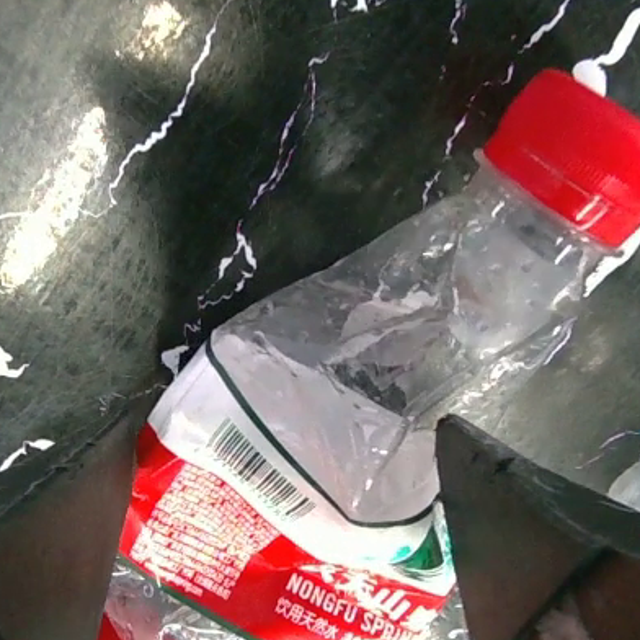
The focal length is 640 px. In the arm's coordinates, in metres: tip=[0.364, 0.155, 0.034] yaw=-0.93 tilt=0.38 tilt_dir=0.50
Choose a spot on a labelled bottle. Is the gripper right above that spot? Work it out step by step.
Labelled bottle: at (283, 546)
Going straight down, the gripper lands at: (283, 426)
Error right in the image ≈ -0.001 m
Error up in the image ≈ -0.014 m
Image right, in the arm's axes = (cos(yaw), sin(yaw)) = (cos(-0.93), sin(-0.93)) = (0.598, -0.802)
Image up, in the arm's axes = (-sin(yaw), cos(yaw)) = (0.802, 0.598)
Move = error right · image right + error up · image up = -0.001 · (0.598, -0.802) + (-0.014) · (0.802, 0.598) = (-0.012, -0.008) m
Target = tip + move = (0.364, 0.155) + (-0.012, -0.008) = (0.352, 0.147) m
Distance to move = √((-0.012)² + (-0.008)²) = 0.014 m
Lined up (within 0.02 m)? 0.014 < 0.02, so yes
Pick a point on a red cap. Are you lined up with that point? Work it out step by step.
Red cap: at (570, 146)
Going straight down, the gripper lands at: (283, 426)
Error right in the image ≈ 0.045 m
Error up in the image ≈ 0.069 m
Image right, in the arm's axes = (cos(yaw), sin(yaw)) = (cos(-0.93), sin(-0.93)) = (0.598, -0.802)
Image up, in the arm's axes = (-sin(yaw), cos(yaw)) = (0.802, 0.598)
Move = error right · image right + error up · image up = 0.045 · (0.598, -0.802) + 0.069 · (0.802, 0.598) = (0.082, 0.005) m
Target = tip + move = (0.364, 0.155) + (0.082, 0.005) = (0.446, 0.160) m
Distance to move = √(0.082² + 0.005²) = 0.082 m
Lined up (within 0.02 m)? 0.082 ≥ 0.02, so no
